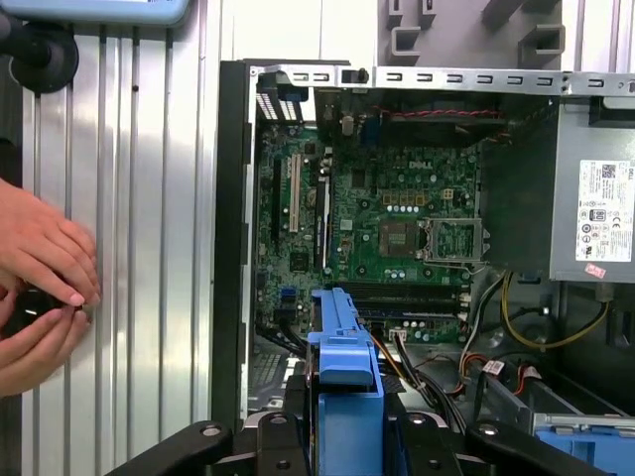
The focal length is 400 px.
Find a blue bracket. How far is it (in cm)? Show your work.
Location: (351, 391)
Edge pixels: (320, 385), (380, 380)
Apparent size = sqrt((380 - 320)**2 + (385 - 380)**2) = 60 px
Real size ~ 2.0 cm
Depth = focal length * real size / apparent size = 400 * 2.0 / 60 = 13.3 cm
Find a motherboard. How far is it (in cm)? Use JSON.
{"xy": [373, 222], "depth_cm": 44.6}
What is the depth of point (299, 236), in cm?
44.8
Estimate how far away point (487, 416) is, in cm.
38.3
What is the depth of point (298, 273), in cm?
45.0
